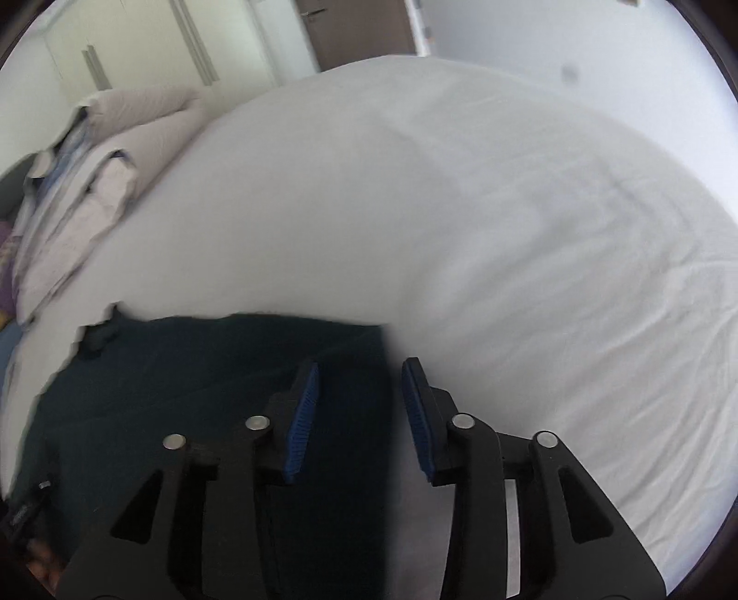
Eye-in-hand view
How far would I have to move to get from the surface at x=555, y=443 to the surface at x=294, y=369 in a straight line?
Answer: 10.8 centimeters
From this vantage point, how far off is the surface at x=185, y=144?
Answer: 61.8 centimeters
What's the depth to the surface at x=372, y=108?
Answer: 29.3 centimeters
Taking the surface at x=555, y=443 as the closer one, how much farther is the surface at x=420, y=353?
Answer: 5.6 centimeters
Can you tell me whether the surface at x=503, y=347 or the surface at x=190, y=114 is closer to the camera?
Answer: the surface at x=503, y=347
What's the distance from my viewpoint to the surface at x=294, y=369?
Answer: 12.3 centimeters
